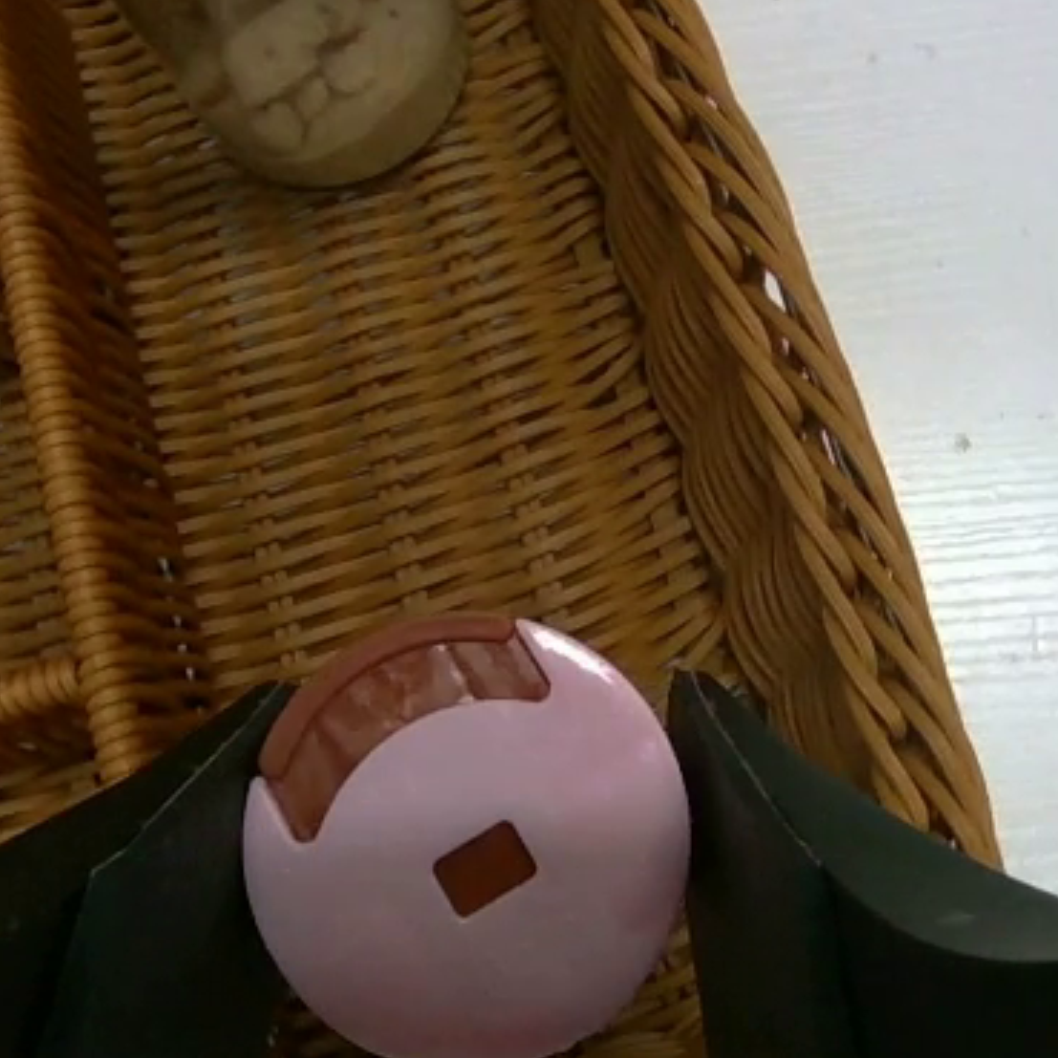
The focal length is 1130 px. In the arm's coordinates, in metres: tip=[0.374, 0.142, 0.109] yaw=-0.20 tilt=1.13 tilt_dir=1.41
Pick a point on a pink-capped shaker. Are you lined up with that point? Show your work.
Pink-capped shaker: pixel (468, 858)
Going straight down, the gripper lands at: (486, 703)
Error right in the picture ≈ 0.002 m
Error up in the picture ≈ -0.019 m
Picture right, in the arm's axes = (cos(yaw), sin(yaw)) = (cos(-0.20), sin(-0.20)) = (0.980, -0.199)
Picture up, in the arm's axes = (-sin(yaw), cos(yaw)) = (0.199, 0.980)
Move = error right × picture right + error up × picture up = 0.002 × (0.980, -0.199) + (-0.019) × (0.199, 0.980) = (-0.002, -0.019) m
New position = tip + move = (0.374, 0.142) + (-0.002, -0.019) = (0.372, 0.123) m
Length of the move = √((-0.002)² + (-0.019)²) = 0.019 m
Lined up (within 0.02 m)? 0.019 < 0.02, so yes
